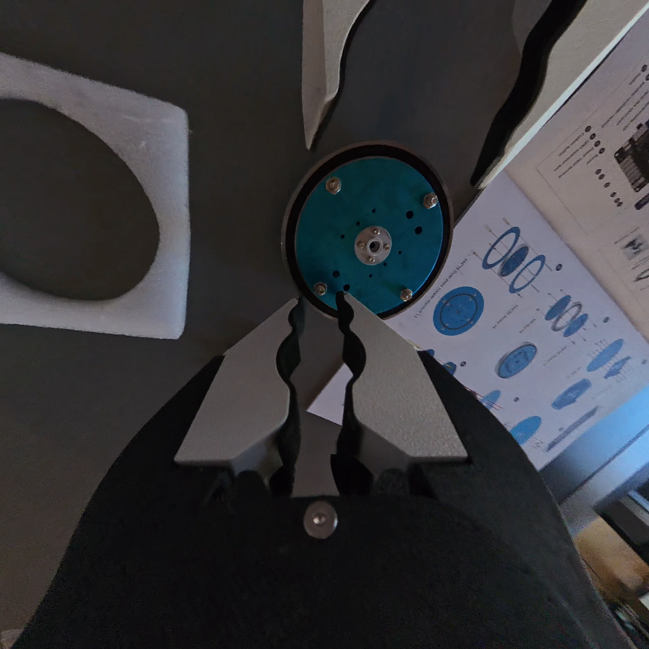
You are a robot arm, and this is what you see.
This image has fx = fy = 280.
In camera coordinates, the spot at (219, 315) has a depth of eighteen centimetres.
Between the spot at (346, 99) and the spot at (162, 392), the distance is twenty-one centimetres.
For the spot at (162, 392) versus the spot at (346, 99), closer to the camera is the spot at (346, 99).
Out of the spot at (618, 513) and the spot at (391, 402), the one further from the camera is the spot at (618, 513).
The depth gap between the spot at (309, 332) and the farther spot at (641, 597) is two hundred sixty-two centimetres.
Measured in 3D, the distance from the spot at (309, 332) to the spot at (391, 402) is twelve centimetres.
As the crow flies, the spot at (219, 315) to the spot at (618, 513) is two hundred ten centimetres.
